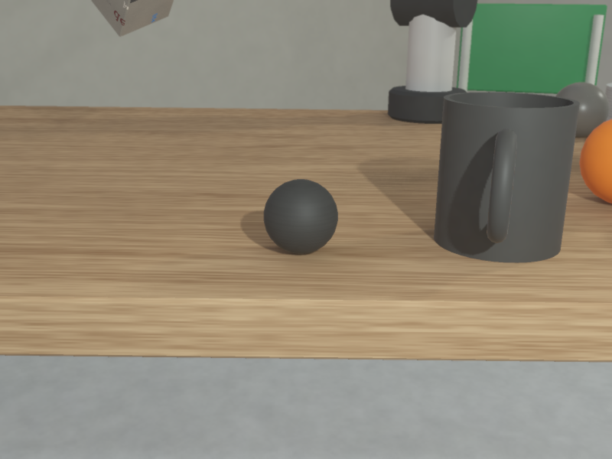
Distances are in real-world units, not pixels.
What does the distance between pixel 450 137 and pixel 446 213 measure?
1.62 inches

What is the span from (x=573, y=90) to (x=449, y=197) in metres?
0.399

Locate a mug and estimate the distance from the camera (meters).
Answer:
[532,174], 0.350 meters

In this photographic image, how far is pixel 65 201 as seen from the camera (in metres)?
0.467

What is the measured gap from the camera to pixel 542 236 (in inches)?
14.29

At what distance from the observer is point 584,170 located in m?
0.470

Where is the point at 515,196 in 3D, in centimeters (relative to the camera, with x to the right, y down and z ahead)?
(10.7, -1.7, 35.3)

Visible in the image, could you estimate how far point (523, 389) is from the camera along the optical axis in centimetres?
159.8

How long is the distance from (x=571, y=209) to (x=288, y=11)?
383.8 centimetres

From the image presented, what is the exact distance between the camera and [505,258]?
0.363 meters

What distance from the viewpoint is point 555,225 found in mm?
367

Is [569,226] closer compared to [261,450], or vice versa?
[569,226]

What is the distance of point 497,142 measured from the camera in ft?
1.066

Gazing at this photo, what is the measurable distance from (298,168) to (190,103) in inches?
137.10

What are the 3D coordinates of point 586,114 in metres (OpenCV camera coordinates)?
(0.280, -0.115, 0.693)

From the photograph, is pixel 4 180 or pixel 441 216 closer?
pixel 441 216

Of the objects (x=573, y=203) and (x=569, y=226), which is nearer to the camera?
(x=569, y=226)

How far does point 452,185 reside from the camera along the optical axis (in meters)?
0.370
